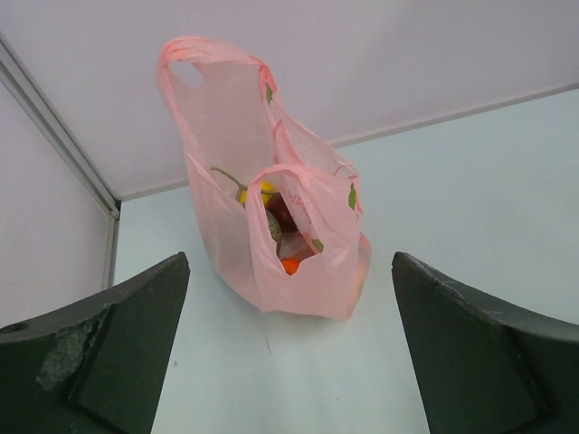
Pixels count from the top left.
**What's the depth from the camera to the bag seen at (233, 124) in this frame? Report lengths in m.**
Close to 0.579 m.

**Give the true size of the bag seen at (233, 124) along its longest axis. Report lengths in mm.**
Roughly 340 mm at its longest.

